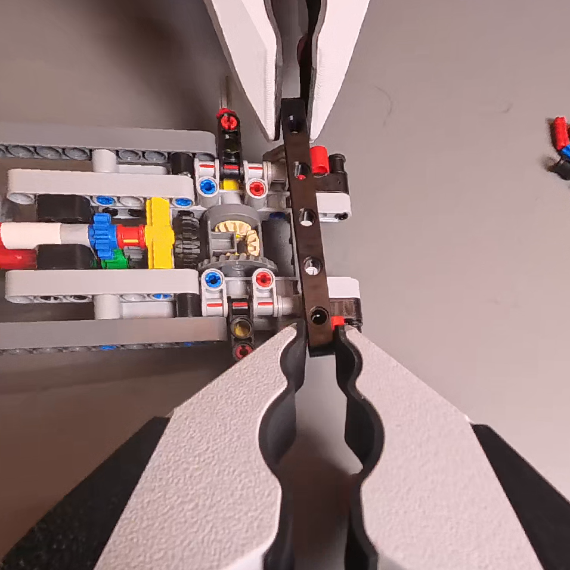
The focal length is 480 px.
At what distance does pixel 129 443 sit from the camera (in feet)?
0.288

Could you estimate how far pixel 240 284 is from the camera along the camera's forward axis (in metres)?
0.161

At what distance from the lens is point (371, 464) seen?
3.62 inches

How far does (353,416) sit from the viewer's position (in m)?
0.102

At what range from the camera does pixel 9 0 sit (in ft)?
0.999

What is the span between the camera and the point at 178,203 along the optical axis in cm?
17.0
